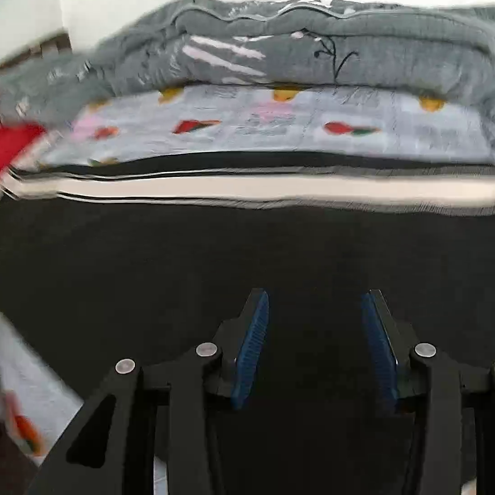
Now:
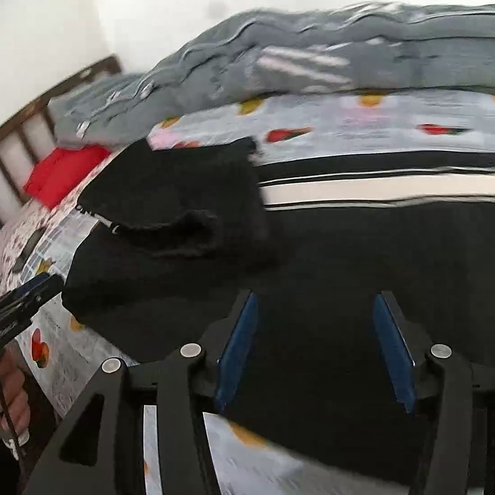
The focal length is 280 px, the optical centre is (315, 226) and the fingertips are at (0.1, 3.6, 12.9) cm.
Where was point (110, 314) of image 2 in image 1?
[23, 299]
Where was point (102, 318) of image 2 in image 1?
[13, 302]
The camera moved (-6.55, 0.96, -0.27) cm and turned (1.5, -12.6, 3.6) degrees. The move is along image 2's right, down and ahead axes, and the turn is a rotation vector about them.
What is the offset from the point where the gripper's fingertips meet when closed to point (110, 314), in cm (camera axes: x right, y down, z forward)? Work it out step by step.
Same point in image 1: (23, 299)
Lens distortion: too large to triangulate
Depth by eye: about 20.8 cm
Right of the camera: about -19.9 cm
Down from the camera: about 8.5 cm
Offset = (right, down, depth) - fingertips = (-19.9, 8.5, 20.8) - (0.1, 3.6, 12.9) = (-20.0, 4.9, 7.9) cm
Between the fingers? no
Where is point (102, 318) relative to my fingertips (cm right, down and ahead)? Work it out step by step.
Same point in image 1: (13, 302)
Lens distortion: too large to triangulate
Depth by eye: about 20.7 cm
Right of the camera: about -21.2 cm
Down from the camera: about 9.1 cm
Offset = (right, down, depth) - fingertips = (-21.2, 9.1, 20.7) - (0.1, 3.6, 12.9) = (-21.3, 5.5, 7.8) cm
Between the fingers? no
